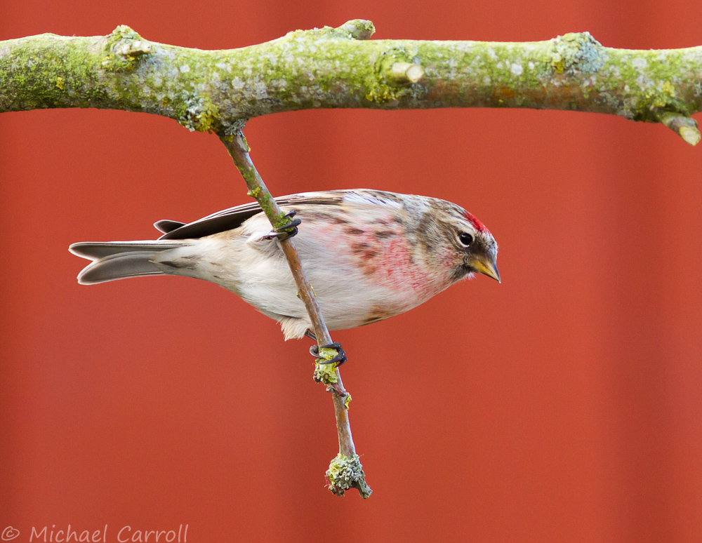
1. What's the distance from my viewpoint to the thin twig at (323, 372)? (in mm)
About 254 mm.
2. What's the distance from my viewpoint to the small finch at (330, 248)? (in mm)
About 288 mm.
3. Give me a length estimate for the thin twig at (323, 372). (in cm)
I'd put the thin twig at (323, 372) at 9.6 cm.
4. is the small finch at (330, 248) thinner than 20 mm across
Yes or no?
No
